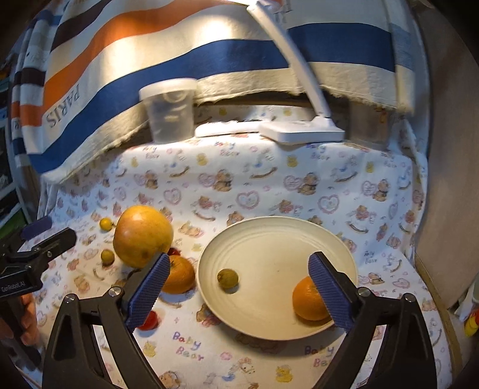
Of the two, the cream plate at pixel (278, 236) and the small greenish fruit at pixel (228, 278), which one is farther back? The cream plate lies farther out.
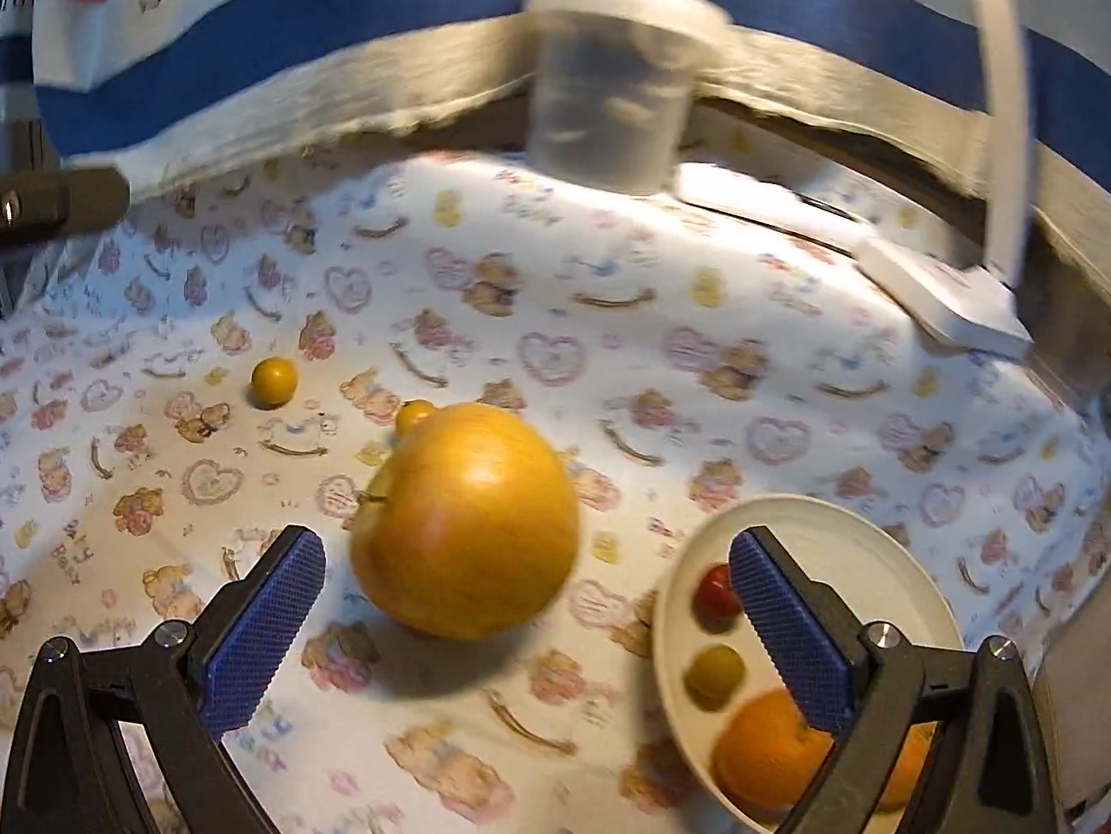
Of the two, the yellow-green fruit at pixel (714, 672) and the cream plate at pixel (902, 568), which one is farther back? The cream plate lies farther out.
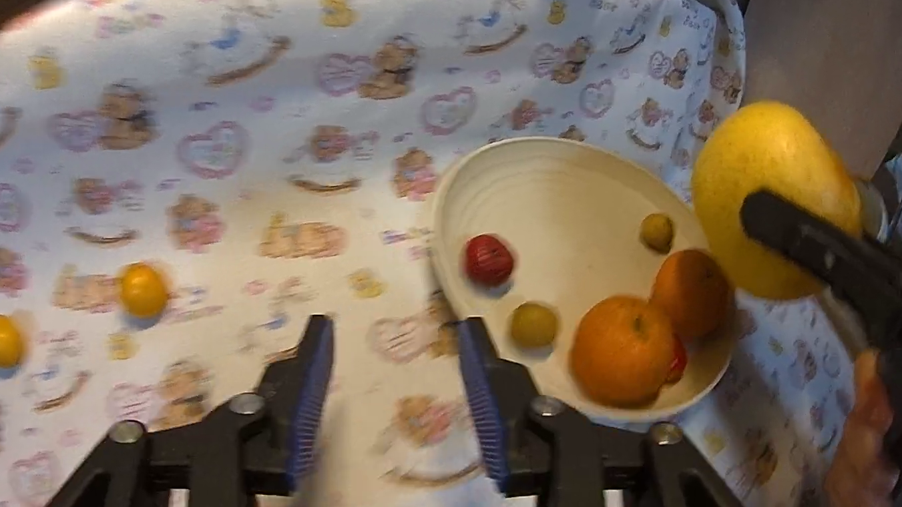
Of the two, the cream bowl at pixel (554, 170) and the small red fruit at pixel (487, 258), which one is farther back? The cream bowl lies farther out.
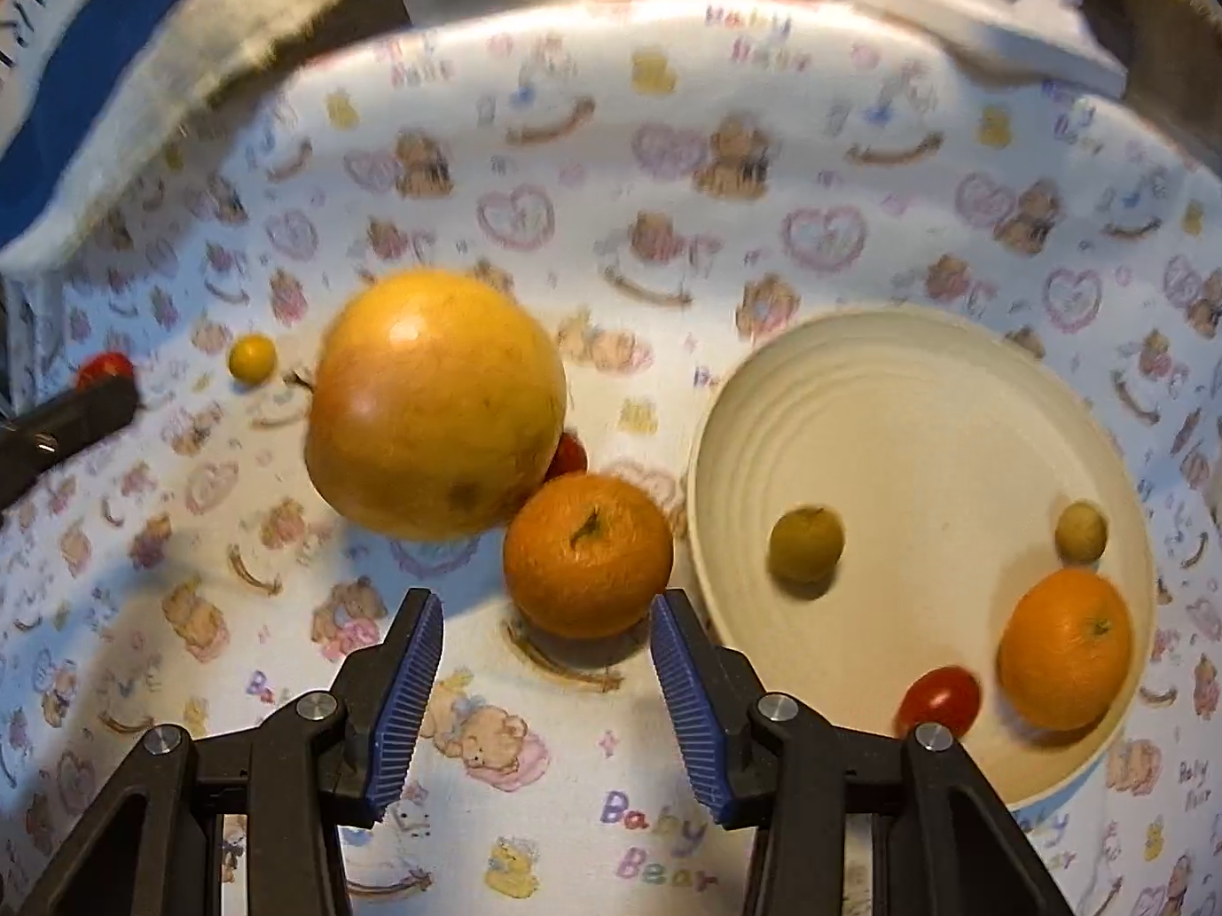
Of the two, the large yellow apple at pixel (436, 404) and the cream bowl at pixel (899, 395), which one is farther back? The cream bowl lies farther out.
